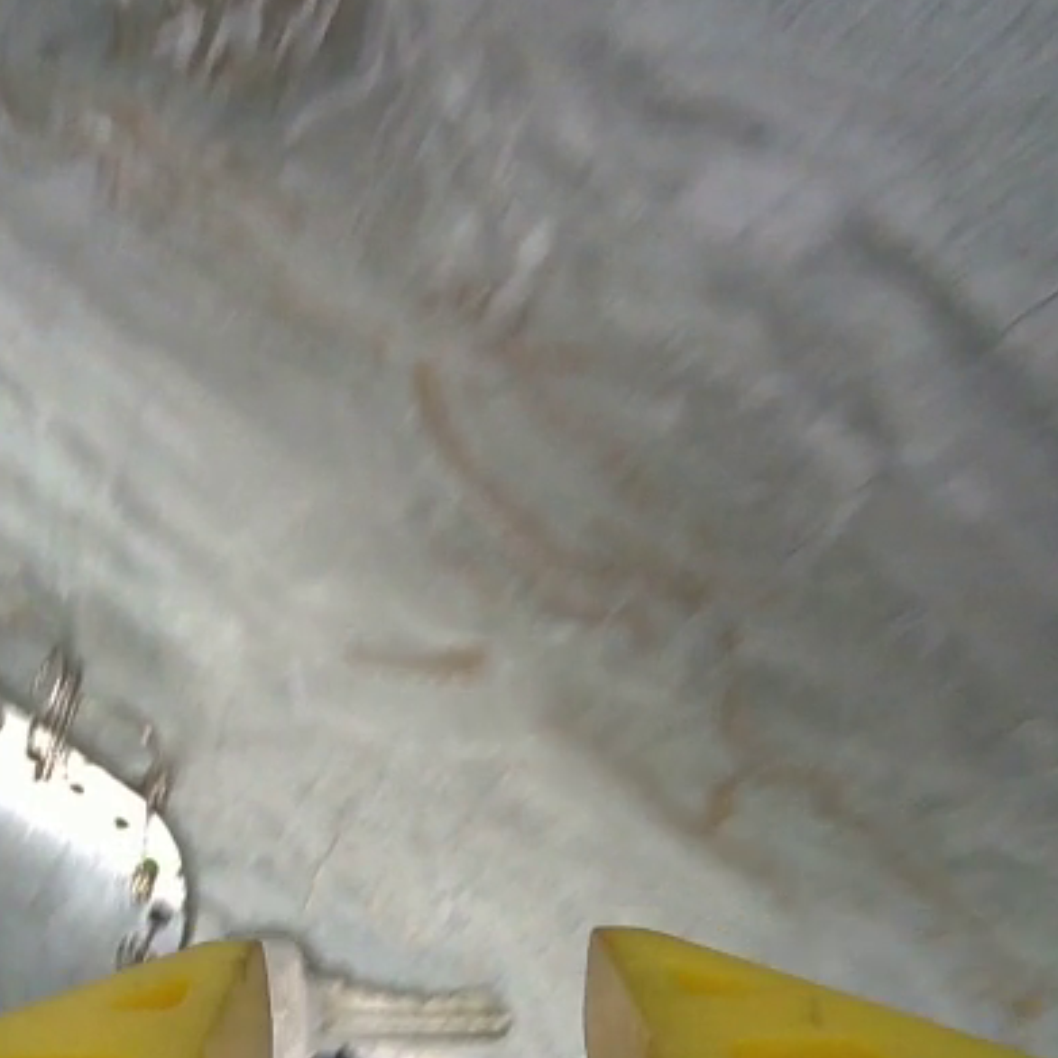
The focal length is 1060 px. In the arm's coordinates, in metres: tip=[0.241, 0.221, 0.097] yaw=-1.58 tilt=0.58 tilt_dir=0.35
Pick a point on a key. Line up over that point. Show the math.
Key: at (326, 1010)
Going straight down, the gripper lands at: (538, 849)
Error right in the picture ≈ -0.037 m
Error up in the picture ≈ -0.028 m
Picture right, in the arm's axes = (cos(yaw), sin(yaw)) = (cos(-1.58), sin(-1.58)) = (-0.009, -1.000)
Picture up, in the arm's axes = (-sin(yaw), cos(yaw)) = (1.000, -0.009)
Move = error right * picture right + error up * picture up = -0.037 * (-0.009, -1.000) + (-0.028) * (1.000, -0.009) = (-0.028, 0.037) m
New position = tip + move = (0.241, 0.221) + (-0.028, 0.037) = (0.213, 0.258) m
Length of the move = sqrt((-0.028)^2 + 0.037^2) = 0.046 m
Lined up before moving (within 0.02 m)? 0.046 >= 0.02, so no
